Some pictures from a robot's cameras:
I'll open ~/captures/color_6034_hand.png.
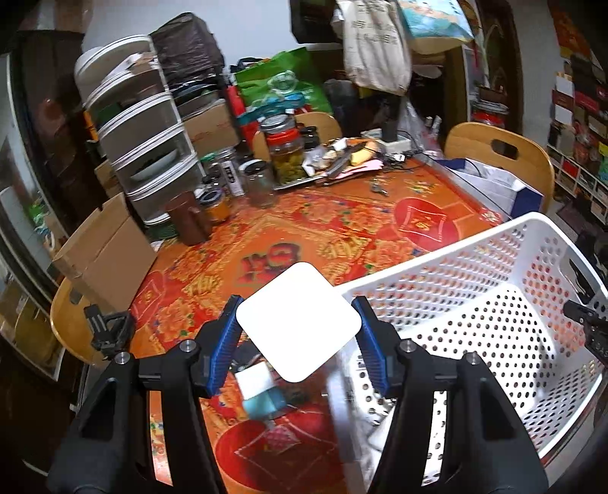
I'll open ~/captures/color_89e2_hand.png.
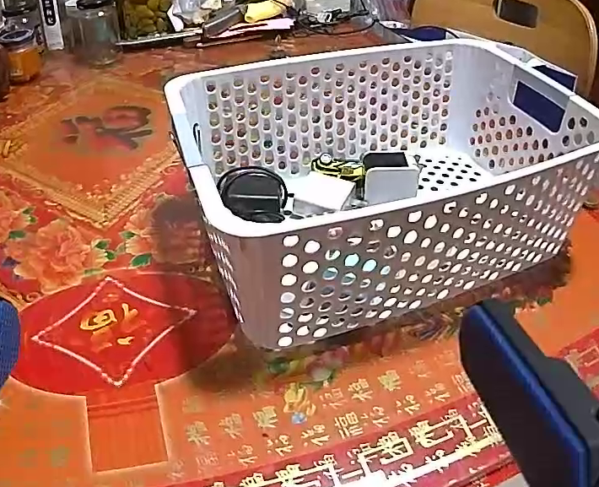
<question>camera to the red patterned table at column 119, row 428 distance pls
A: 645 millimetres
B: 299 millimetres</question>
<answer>B</answer>
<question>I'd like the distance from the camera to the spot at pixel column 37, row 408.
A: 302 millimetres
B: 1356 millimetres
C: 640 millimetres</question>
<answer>A</answer>
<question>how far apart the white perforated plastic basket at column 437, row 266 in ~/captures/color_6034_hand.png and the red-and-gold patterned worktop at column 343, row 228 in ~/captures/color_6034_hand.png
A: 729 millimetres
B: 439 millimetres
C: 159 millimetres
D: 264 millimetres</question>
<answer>D</answer>
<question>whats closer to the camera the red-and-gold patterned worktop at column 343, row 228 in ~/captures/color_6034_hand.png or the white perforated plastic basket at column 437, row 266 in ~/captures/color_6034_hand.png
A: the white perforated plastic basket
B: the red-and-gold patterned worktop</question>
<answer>A</answer>
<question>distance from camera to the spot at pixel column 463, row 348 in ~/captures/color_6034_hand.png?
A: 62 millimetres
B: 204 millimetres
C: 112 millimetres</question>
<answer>B</answer>
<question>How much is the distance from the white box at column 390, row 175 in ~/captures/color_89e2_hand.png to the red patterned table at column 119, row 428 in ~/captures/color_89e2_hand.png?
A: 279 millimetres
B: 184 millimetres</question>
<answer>A</answer>
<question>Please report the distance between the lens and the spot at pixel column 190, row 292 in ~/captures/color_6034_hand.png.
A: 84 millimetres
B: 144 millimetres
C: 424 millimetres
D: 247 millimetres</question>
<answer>C</answer>
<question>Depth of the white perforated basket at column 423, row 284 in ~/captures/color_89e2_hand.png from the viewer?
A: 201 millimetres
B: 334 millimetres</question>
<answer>B</answer>
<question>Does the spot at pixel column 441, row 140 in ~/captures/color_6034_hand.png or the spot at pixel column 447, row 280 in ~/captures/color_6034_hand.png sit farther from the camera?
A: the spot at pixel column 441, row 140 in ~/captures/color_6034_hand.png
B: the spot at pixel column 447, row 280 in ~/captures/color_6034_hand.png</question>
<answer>A</answer>
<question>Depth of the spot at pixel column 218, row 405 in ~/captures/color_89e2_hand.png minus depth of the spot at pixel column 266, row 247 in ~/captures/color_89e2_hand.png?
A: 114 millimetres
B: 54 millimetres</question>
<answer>B</answer>
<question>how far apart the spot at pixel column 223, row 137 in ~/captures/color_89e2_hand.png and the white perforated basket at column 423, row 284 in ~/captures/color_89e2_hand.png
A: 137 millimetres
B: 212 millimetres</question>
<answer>B</answer>
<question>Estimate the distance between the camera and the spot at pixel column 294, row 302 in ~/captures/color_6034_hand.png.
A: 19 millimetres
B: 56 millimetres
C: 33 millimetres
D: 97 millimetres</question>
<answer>D</answer>
